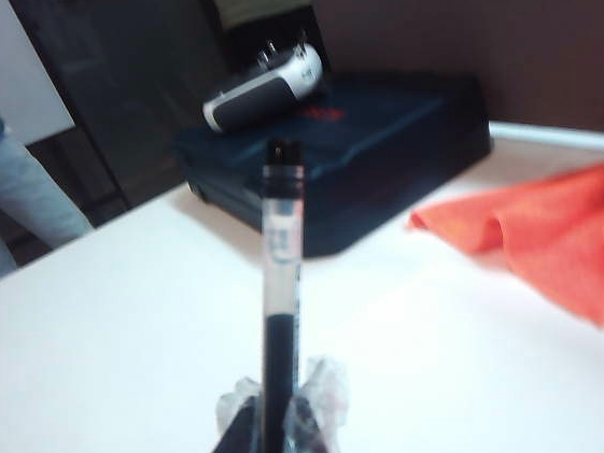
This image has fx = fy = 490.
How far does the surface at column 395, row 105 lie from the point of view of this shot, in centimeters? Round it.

approx. 51 cm

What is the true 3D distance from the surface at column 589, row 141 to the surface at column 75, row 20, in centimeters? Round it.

approx. 233 cm

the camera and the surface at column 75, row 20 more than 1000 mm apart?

yes

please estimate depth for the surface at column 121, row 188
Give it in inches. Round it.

approx. 98 in

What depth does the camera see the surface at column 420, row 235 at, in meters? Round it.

approx. 0.45 m

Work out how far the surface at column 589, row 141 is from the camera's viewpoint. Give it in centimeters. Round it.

approx. 49 cm

